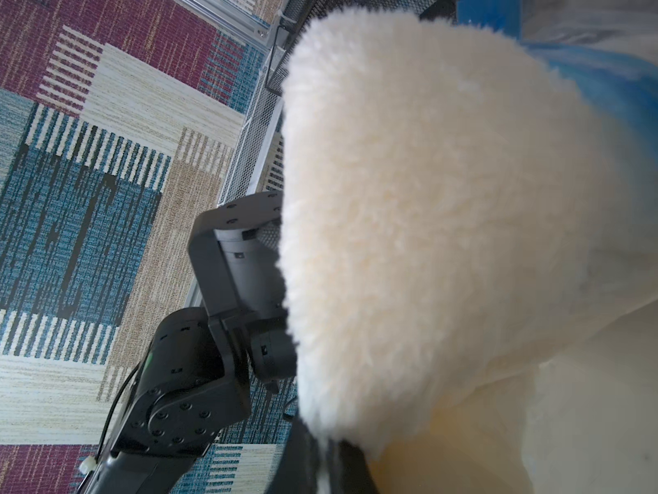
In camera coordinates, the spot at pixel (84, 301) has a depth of 49.6 cm.
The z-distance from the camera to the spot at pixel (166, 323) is 20.7 cm.
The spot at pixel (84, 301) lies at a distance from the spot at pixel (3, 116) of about 30.7 cm.
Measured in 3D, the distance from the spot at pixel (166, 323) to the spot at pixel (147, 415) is 6.1 cm.
